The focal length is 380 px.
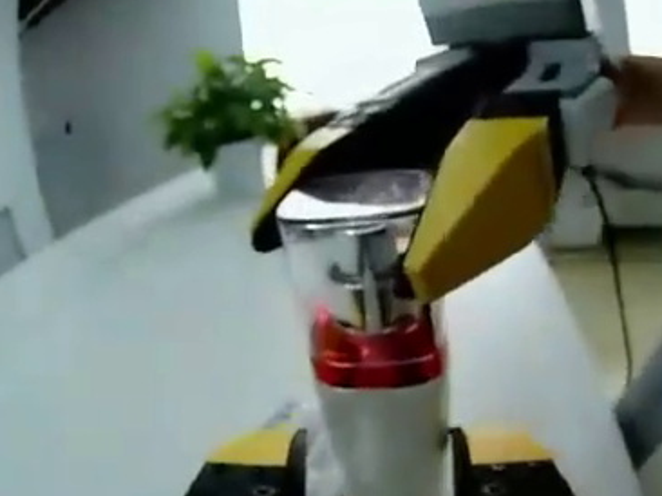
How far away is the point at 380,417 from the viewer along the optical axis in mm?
95

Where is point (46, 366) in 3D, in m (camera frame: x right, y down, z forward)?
(-0.330, 0.128, 0.335)

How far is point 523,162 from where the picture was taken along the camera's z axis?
2.97 inches

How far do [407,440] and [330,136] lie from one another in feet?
0.325

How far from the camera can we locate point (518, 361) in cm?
24.7

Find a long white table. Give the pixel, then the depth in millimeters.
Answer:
(75, 397), 282 millimeters

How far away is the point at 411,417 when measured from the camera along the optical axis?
0.095 metres

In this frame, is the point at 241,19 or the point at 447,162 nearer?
the point at 447,162

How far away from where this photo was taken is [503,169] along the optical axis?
0.073m

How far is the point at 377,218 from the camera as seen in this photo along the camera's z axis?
0.079 meters

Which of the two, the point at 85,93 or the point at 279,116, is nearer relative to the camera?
the point at 279,116

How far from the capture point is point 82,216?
266.3 cm

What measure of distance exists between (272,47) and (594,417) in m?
2.305

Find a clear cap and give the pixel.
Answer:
(355, 254)

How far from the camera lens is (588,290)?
60.70 inches

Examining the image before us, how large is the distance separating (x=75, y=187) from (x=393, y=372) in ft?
10.781

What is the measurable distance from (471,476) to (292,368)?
231 millimetres

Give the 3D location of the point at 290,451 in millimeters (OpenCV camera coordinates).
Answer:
(-12, 53, 91)

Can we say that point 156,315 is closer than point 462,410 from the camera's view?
No
